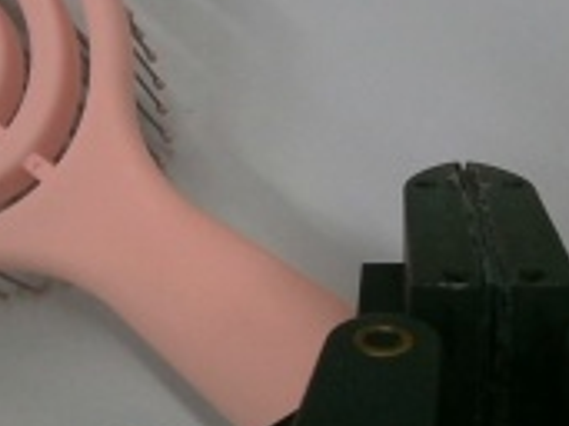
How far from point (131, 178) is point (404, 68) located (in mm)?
61

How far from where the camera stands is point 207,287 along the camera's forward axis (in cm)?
10.8

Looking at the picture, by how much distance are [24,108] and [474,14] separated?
8.9 cm

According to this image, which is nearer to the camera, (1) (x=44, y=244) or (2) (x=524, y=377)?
(2) (x=524, y=377)

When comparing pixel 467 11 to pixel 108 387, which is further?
pixel 467 11

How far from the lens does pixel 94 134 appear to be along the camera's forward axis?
119 millimetres

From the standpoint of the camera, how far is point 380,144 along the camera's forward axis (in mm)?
140

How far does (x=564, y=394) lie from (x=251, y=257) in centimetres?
4.7

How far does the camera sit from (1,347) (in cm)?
13.5

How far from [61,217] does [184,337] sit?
34 mm

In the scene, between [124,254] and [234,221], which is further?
[234,221]

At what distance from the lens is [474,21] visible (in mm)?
149

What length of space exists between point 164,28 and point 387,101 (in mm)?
51

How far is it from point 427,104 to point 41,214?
7.3cm

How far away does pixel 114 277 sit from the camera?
4.48 inches

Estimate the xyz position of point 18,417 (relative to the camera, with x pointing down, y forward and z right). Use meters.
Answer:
(0.034, 0.130, -0.043)

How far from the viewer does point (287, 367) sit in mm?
88

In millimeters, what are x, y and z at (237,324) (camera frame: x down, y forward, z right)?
(13, 90, -5)

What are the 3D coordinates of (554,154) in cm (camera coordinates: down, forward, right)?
(-1.1, 13.4, 5.2)

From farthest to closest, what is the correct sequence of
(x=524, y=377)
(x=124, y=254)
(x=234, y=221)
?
(x=234, y=221)
(x=124, y=254)
(x=524, y=377)

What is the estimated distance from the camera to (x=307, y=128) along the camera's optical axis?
144 mm

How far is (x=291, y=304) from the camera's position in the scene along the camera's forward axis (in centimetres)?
9.0

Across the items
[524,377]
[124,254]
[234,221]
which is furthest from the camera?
[234,221]
